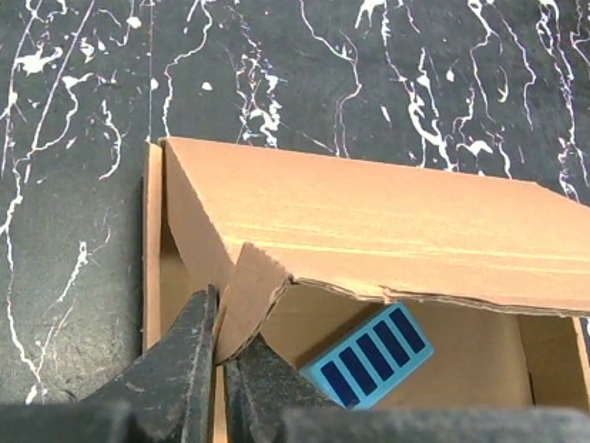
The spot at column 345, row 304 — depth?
25.9 centimetres

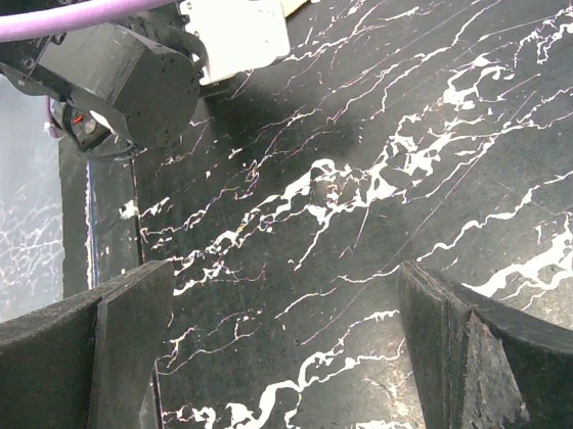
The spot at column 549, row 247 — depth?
22.2 centimetres

